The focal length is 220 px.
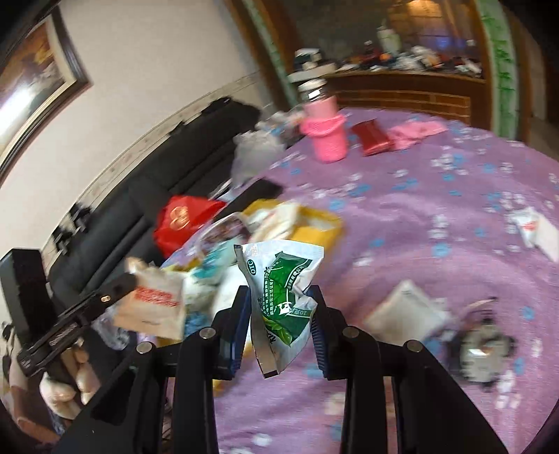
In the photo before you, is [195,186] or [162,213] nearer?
[162,213]

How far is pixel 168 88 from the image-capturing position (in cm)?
105.7

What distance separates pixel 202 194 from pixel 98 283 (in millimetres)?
799

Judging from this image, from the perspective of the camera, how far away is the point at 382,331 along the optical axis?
0.644 ft

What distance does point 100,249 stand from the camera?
2.802ft

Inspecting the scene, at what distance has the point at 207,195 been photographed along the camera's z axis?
1146 millimetres

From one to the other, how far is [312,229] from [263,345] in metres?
0.210

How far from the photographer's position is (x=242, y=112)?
1259 millimetres

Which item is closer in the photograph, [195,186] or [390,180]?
[390,180]

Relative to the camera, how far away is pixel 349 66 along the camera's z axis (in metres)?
0.934

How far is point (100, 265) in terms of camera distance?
85.9 centimetres

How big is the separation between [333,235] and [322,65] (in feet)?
4.401

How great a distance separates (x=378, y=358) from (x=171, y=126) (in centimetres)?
154.2

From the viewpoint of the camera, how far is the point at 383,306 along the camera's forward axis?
0.704 ft

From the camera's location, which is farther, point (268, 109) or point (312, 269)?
point (268, 109)

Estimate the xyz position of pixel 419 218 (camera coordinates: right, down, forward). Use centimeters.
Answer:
(21.0, -2.5, 27.1)

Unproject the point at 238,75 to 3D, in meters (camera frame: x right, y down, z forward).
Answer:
(-0.330, -1.288, 1.361)

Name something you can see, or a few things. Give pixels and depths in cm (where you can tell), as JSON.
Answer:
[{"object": "small black motor", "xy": [483, 352]}, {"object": "red wallet", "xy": [369, 139], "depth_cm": 43.6}, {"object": "yellow box", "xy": [325, 224], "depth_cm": 29.7}, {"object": "purple flowered tablecloth", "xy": [419, 209], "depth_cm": 28.1}, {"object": "green-and-white pouch", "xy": [282, 297], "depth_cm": 10.7}]
